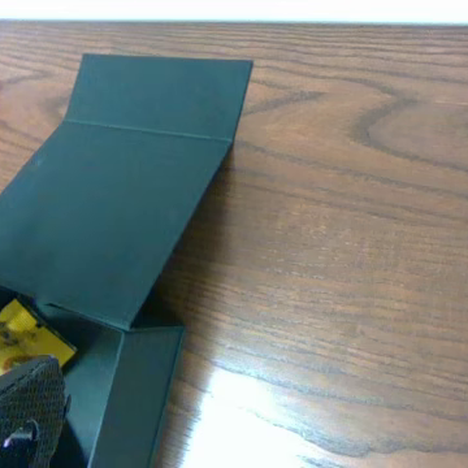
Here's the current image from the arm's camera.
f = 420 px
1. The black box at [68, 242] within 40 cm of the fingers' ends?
yes
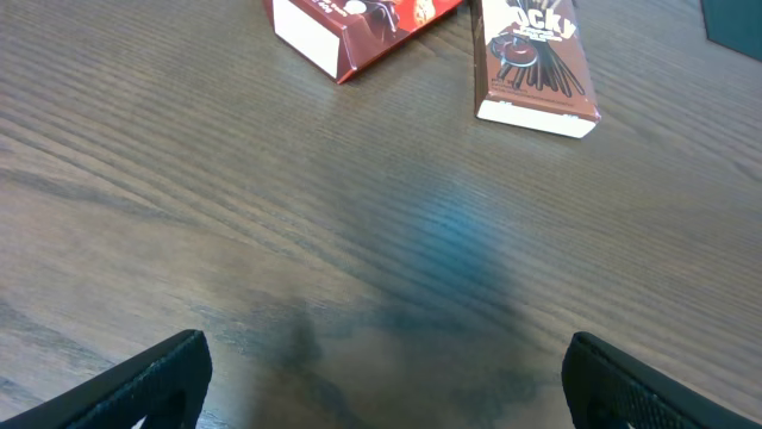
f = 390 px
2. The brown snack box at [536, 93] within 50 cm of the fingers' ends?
yes
